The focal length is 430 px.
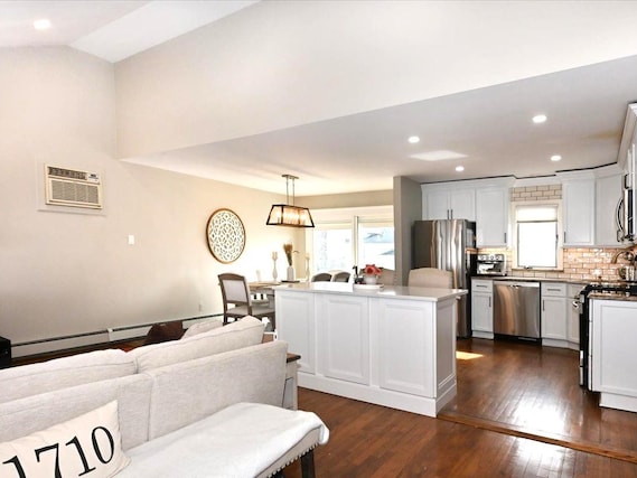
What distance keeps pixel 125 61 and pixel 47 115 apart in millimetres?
1161

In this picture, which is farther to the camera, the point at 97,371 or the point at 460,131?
the point at 460,131

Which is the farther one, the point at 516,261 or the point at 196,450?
the point at 516,261

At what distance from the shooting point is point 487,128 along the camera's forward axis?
3857 mm

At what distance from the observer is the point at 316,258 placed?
28.6 feet

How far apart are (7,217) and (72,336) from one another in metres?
1.50

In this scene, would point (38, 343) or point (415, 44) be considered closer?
point (415, 44)

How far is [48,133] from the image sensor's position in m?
4.68

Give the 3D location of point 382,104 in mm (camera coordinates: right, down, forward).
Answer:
(499, -1054, 3368)

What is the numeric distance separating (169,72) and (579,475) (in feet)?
16.6

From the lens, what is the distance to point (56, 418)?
1.42m

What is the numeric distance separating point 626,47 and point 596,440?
8.05 ft

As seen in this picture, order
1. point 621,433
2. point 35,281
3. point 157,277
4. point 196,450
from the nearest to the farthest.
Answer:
point 196,450
point 621,433
point 35,281
point 157,277

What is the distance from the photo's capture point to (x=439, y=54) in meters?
3.14

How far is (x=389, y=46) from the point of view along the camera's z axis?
11.0ft

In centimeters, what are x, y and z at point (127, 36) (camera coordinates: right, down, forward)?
(-210, -223, 462)

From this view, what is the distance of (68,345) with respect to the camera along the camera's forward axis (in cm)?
484

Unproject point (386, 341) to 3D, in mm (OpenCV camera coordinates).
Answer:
(560, 848, 3534)

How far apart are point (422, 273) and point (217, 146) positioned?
2.58 m

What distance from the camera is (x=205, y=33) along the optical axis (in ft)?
14.5

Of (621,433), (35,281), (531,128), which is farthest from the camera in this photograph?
(35,281)

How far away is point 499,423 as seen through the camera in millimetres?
3119

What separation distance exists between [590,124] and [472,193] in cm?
272
